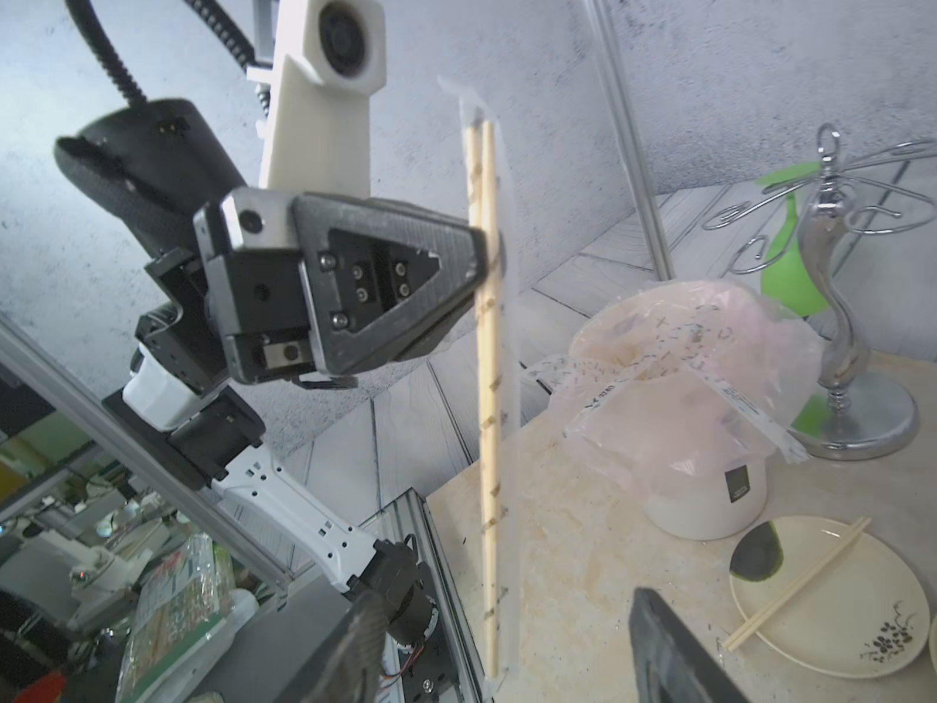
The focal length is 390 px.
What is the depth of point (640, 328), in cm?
49.0
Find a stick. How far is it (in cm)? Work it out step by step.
Position in the image: (854, 533)
Edges: (727, 648), (869, 518)
Span in the image = √((869 - 727)² + (648 - 518)²) = 193 px
True span ≈ 19.0 cm
Distance = focal length × true span / span in the image = 390 × 19.0 / 193 = 38.4 cm
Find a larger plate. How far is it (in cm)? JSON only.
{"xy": [850, 628], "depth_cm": 34.7}
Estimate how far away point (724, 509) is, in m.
0.437
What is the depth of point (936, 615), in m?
0.323
